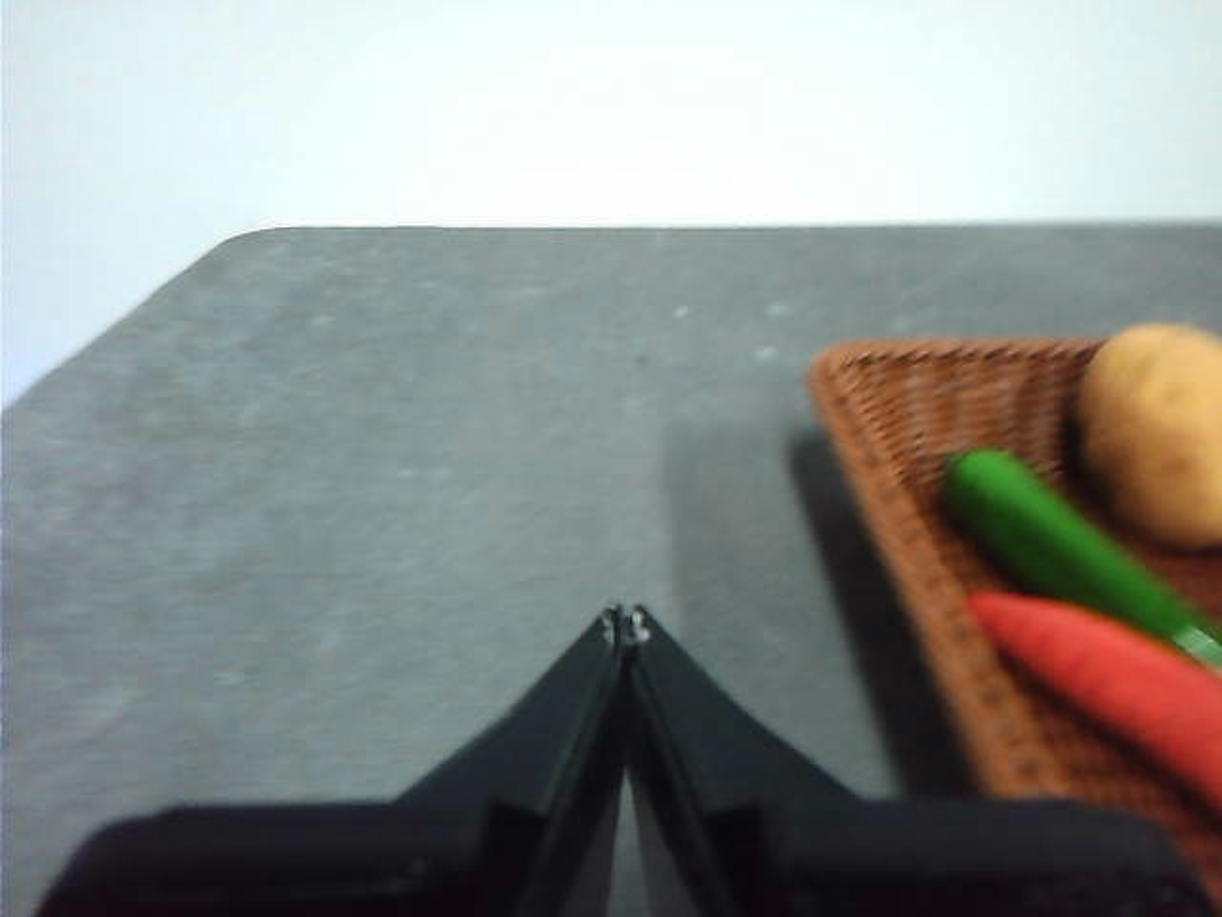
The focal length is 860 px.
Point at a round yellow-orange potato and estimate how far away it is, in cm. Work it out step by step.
Position in the image: (1152, 383)
Opposite edges: (1149, 325), (1149, 533)
Size in pixels = 533 − 325 = 208 px
True size ≈ 8.5 cm
Depth = focal length × true size ÷ size in pixels = 860 × 8.5 ÷ 208 = 35.1 cm
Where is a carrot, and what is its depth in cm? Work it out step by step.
Position in the image: (1148, 692)
Opposite edges: (1088, 713), (1145, 636)
Size in pixels = √((1145 − 1088)² + (713 − 636)²) = 96 px
True size ≈ 3.0 cm
Depth = focal length × true size ÷ size in pixels = 860 × 3.0 ÷ 96 = 26.9 cm
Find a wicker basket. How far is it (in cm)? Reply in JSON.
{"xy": [905, 402], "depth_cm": 38.2}
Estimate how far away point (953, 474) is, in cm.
35.1
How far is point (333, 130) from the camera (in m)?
0.711
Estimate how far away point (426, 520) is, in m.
0.377
